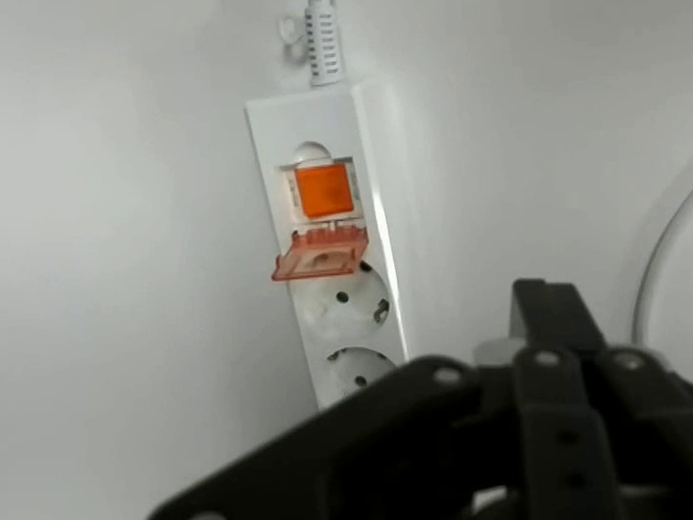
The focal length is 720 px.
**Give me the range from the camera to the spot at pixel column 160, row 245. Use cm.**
35.8

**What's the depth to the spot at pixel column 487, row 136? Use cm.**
29.5

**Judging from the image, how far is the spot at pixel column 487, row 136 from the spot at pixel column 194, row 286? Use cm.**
16.1

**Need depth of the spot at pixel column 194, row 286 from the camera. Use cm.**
36.1

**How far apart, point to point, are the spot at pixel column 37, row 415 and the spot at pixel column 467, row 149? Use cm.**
28.4

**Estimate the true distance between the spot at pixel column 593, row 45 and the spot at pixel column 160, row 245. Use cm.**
21.9

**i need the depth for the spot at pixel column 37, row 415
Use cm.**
42.0

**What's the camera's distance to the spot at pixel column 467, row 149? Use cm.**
29.9

